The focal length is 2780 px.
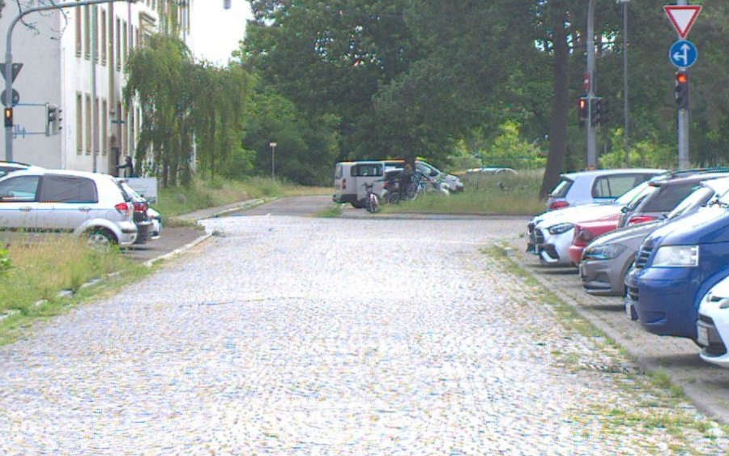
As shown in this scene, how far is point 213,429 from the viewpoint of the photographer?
1630 centimetres

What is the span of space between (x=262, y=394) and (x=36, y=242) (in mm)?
18981

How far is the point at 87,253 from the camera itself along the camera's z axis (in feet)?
130

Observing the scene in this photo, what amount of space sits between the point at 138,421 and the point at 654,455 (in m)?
3.42

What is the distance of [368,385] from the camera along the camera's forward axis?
19698 mm

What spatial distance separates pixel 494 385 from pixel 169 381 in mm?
2368

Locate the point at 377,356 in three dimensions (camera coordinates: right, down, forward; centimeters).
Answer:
(11, 105, 2281)

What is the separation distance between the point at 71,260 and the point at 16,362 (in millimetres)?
13711

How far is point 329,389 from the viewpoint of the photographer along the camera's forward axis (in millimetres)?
19283

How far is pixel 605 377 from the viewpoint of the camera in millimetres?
21737

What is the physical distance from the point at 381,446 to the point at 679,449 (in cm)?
200

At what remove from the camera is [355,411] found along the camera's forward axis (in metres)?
17.8

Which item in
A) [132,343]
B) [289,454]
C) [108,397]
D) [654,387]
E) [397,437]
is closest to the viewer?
[289,454]

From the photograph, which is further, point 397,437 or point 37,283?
point 37,283

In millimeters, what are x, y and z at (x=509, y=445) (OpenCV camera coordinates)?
(815, 1212, 15592)

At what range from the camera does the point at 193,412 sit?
17618 millimetres

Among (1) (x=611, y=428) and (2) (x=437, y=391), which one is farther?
(2) (x=437, y=391)

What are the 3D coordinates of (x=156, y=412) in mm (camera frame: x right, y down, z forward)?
(-1317, 1166, 17632)

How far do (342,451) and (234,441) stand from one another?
83 cm

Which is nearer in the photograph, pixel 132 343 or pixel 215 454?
pixel 215 454

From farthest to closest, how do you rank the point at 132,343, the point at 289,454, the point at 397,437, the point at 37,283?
the point at 37,283
the point at 132,343
the point at 397,437
the point at 289,454

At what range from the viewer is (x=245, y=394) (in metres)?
18.9

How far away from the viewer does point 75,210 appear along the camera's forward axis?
148 feet
